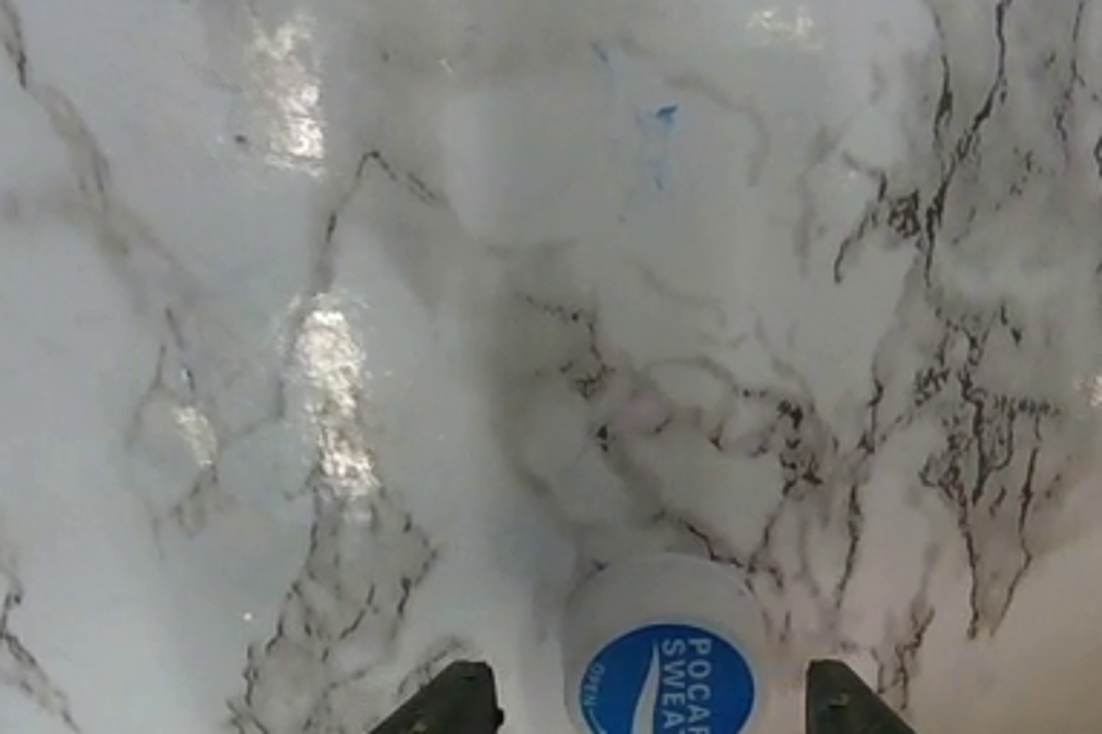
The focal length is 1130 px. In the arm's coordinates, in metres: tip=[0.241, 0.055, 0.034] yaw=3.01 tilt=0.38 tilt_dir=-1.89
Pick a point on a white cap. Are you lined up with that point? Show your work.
White cap: pixel (663, 631)
Going straight down, the gripper lands at: (644, 655)
Offset right in the picture ≈ 0.003 m
Offset up in the picture ≈ 0.003 m
Picture right, in the arm's axes = (cos(yaw), sin(yaw)) = (cos(3.01), sin(3.01)) = (-0.991, 0.131)
Picture up, in the arm's axes = (-sin(yaw), cos(yaw)) = (-0.131, -0.991)
Move = offset right · picture right + offset up · picture up = 0.003 · (-0.991, 0.131) + 0.003 · (-0.131, -0.991) = (-0.003, -0.003) m
Goal = tip + move = (0.241, 0.055) + (-0.003, -0.003) = (0.238, 0.052) m
Distance to move = √((-0.003)² + (-0.003)²) = 0.004 m
Lined up (within 0.02 m)? 0.004 < 0.02, so yes
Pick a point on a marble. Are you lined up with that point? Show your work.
Marble: pixel (1051, 251)
Going straight down, the gripper lands at: (644, 655)
Offset right in the picture ≈ 0.055 m
Offset up in the picture ≈ 0.051 m
Picture right, in the arm's axes = (cos(yaw), sin(yaw)) = (cos(3.01), sin(3.01)) = (-0.991, 0.131)
Picture up, in the arm's axes = (-sin(yaw), cos(yaw)) = (-0.131, -0.991)
Move = offset right · picture right + offset up · picture up = 0.055 · (-0.991, 0.131) + 0.051 · (-0.131, -0.991) = (-0.061, -0.043) m
Goal = tip + move = (0.241, 0.055) + (-0.061, -0.043) = (0.180, 0.012) m
Distance to move = √((-0.061)² + (-0.043)²) = 0.075 m
Lined up (within 0.02 m)? 0.075 ≥ 0.02, so no
